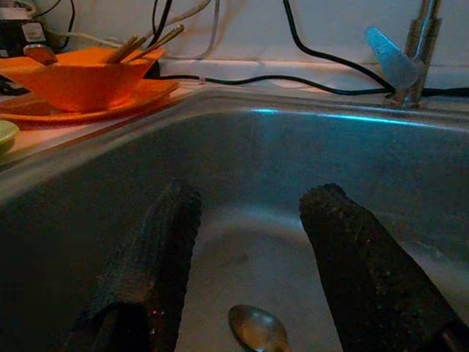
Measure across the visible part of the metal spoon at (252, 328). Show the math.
Physical size: about 5.4 cm
Opposite edges: (230, 328), (284, 328)
Size in the image = 284 - 230 = 54 px
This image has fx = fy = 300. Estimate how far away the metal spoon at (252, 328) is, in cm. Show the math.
Distance from the camera = focal length * physical size / size in the image = 300 * 5.4 / 54 = 30.0 cm
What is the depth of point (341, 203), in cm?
8.5
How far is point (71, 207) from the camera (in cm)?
23.7
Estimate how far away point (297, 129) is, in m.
0.348
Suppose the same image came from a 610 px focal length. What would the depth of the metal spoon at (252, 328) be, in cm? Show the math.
Distance from the camera = focal length * physical size / size in the image = 610 * 5.4 / 54 = 61.0 cm
